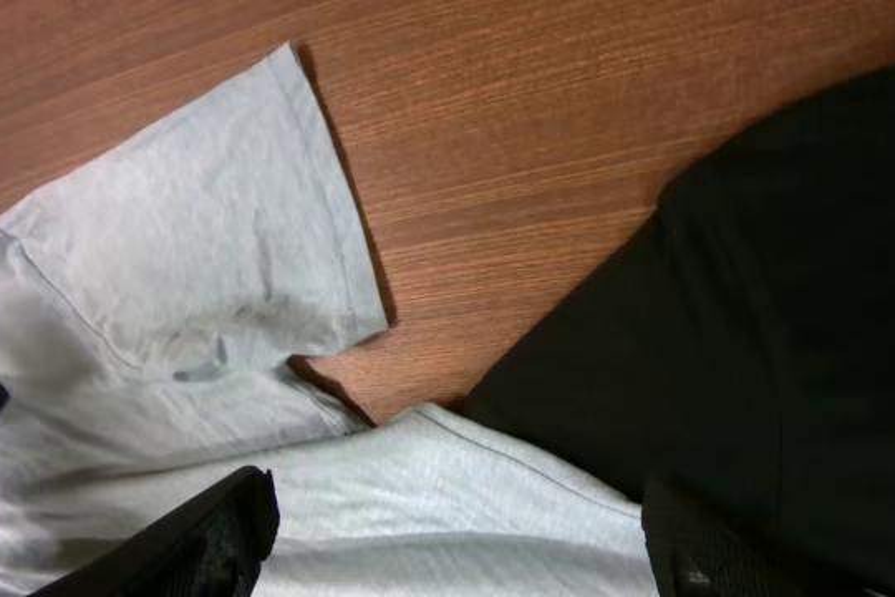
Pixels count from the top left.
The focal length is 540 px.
L/R offset to the black garment at (831,284)	15.4 centimetres right
the shirt at (183,284) left or right of hand	left
